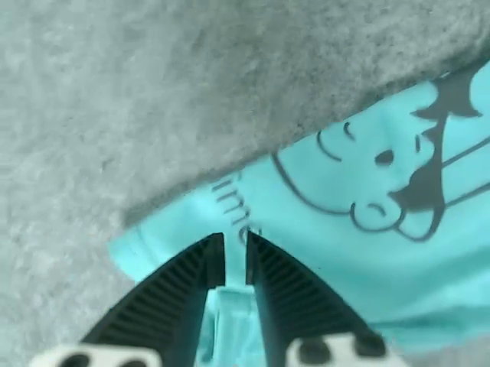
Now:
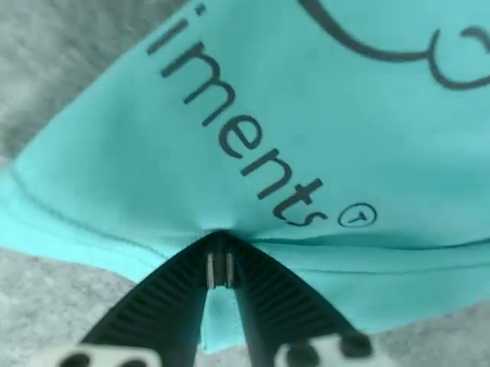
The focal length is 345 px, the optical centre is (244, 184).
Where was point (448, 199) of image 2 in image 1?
[370, 296]
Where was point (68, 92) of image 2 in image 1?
[171, 203]
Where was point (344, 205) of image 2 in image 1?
hidden
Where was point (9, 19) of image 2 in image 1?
[154, 168]
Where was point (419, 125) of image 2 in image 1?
[350, 249]
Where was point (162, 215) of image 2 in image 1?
hidden
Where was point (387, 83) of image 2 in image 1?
[333, 224]
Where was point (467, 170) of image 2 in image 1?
[380, 279]
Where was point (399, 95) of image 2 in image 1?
[339, 231]
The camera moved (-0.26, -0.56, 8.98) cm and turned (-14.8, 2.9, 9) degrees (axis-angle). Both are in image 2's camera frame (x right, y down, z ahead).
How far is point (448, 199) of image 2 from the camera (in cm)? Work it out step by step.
In image 1: (370, 296)
Lens distortion: small
With the camera's turn undone = (370, 296) rotated by (14.8, -2.9, -9) degrees = (354, 184)
Parallax in x = 354 - 448 = -94 px
Pixels from centre = 354 - 244 = 110 px
Depth = (focal length * move right - pixels from centre * move ahead) / parallax = (345 * (-0.26) - 110 * 8.98) / (-94) = (-89.7 - 987.8) / (-94) = -1077.5 / (-94) = 11.5 cm
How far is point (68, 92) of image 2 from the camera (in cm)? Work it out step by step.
In image 1: (171, 203)
Lens distortion: small
With the camera's turn undone = (171, 203) rotated by (14.8, -2.9, -9) degrees = (148, 126)
Parallax in x = 148 - 68 = 80 px
Pixels from centre = 148 - 244 = -96 px
Depth = (focal length * move right - pixels from centre * move ahead) / parallax = (345 * (-0.26) - (-96) * 8.98) / 80 = (-89.7 - (-862.08)) / 80 = 772.38 / 80 = 9.7 cm
